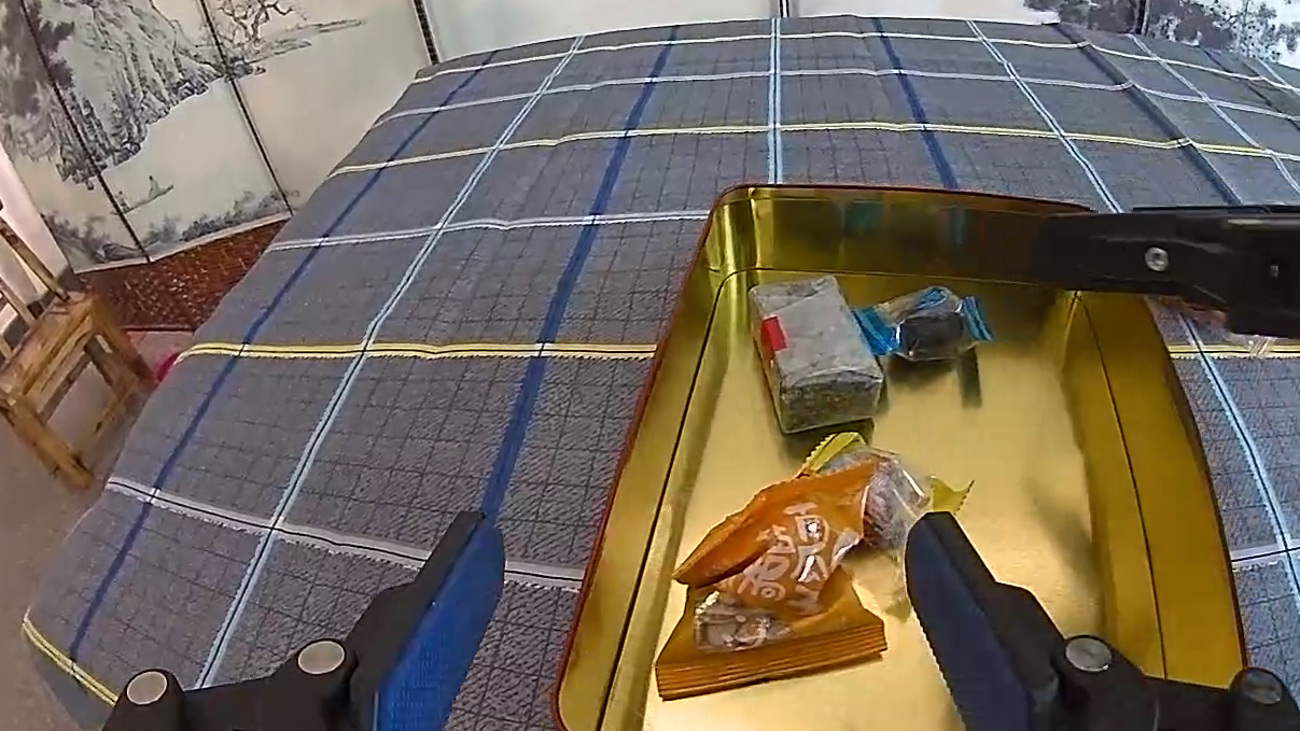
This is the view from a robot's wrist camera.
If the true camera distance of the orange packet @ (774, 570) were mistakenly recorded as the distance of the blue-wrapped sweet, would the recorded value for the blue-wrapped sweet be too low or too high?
Too low.
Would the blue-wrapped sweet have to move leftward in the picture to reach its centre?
Yes.
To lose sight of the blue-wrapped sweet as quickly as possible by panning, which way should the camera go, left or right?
Left.
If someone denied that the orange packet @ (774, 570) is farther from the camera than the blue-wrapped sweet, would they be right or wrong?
Right.
